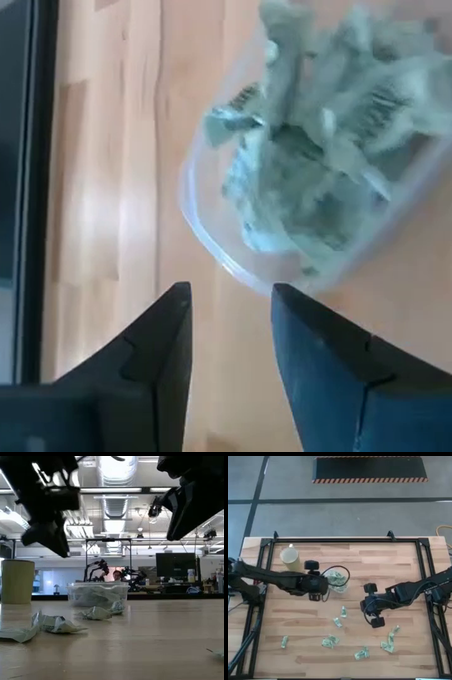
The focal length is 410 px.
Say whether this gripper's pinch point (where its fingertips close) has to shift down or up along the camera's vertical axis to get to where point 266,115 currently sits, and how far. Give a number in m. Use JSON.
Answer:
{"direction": "up", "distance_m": 0.068}

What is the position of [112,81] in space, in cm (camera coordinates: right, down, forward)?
(-8.8, -11.1, 30.9)

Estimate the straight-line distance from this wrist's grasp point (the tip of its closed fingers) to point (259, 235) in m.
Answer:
0.079

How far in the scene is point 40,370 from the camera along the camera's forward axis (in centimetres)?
34.7

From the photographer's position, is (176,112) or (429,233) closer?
(429,233)

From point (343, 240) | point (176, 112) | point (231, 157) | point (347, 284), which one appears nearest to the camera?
point (343, 240)

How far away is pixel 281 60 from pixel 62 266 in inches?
9.85

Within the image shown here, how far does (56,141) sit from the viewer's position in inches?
13.67

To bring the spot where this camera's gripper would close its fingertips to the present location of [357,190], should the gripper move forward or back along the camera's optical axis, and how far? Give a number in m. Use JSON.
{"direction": "forward", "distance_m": 0.063}

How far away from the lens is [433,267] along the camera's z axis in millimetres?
185

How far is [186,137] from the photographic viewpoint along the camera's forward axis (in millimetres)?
266

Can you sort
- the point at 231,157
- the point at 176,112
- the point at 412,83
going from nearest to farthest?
1. the point at 412,83
2. the point at 231,157
3. the point at 176,112

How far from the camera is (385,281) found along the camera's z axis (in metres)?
0.195

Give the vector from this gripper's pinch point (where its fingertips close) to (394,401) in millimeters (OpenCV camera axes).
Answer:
(20, 3, -56)

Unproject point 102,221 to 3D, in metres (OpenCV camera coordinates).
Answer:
(-0.096, -0.003, 0.309)

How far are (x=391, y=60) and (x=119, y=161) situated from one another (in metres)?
0.198

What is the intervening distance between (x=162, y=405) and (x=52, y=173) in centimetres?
32.8

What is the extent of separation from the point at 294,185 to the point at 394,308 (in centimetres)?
7.5

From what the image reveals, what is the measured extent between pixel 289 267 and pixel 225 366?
0.094m

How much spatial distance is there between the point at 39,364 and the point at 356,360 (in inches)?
13.85

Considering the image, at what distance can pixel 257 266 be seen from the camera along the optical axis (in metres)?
0.185

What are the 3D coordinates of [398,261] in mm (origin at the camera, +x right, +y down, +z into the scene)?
(79, 16, 193)

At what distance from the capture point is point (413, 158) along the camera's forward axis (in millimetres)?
160

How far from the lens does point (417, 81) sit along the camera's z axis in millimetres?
156

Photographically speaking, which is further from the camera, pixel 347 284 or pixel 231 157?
pixel 231 157

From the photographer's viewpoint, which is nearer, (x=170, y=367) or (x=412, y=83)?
(x=170, y=367)

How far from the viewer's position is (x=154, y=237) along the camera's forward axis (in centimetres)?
27.8
